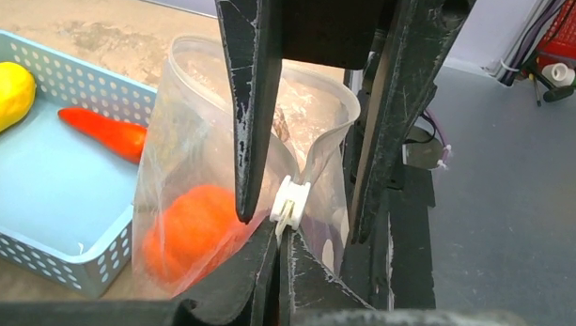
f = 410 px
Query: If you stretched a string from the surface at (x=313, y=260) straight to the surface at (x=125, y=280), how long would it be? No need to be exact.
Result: The distance is about 337 millimeters.
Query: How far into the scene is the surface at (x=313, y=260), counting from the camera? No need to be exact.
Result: About 100 millimeters from the camera.
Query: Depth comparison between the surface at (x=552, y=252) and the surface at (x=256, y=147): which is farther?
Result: The surface at (x=552, y=252), by depth.
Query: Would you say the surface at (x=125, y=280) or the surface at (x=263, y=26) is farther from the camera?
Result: I think the surface at (x=125, y=280).
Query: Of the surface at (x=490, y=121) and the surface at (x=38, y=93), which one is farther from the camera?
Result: It's the surface at (x=490, y=121).
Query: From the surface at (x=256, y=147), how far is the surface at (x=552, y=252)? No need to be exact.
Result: Around 505 millimeters.
